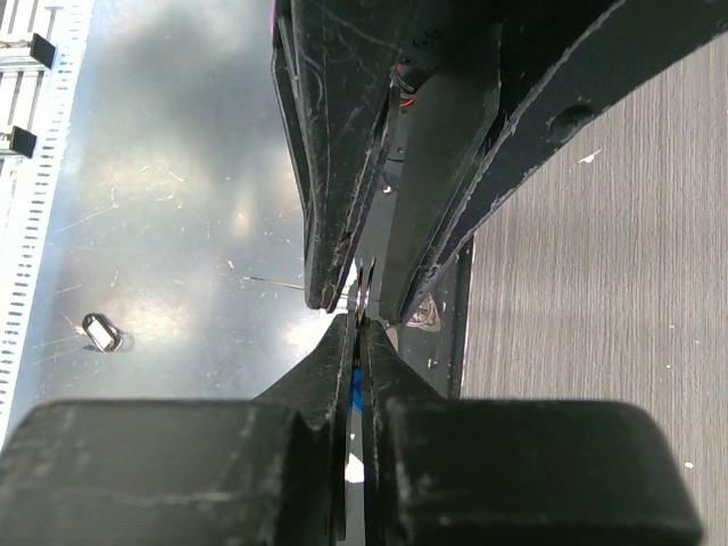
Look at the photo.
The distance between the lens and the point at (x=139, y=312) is 0.465 metres.
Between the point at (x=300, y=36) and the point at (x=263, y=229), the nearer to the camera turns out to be the point at (x=300, y=36).
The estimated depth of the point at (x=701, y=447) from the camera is 0.362 metres.
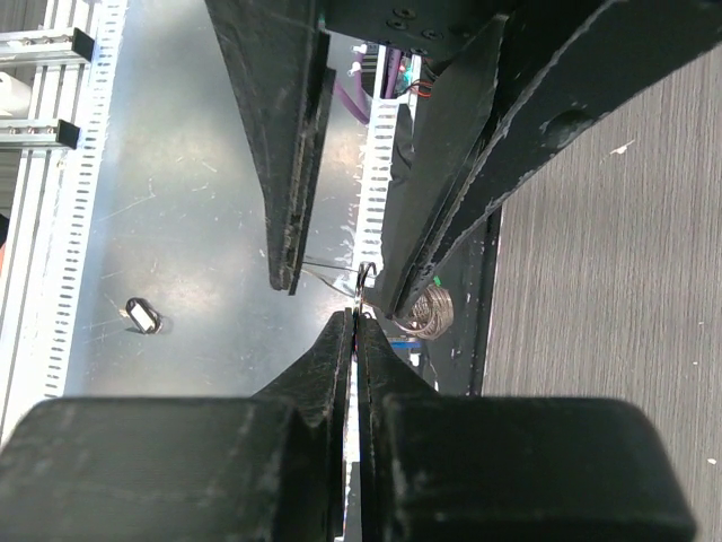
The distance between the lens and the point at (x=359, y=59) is 0.468 metres.
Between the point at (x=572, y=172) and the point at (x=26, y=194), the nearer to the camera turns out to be the point at (x=572, y=172).
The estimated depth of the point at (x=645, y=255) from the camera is 0.387 metres.
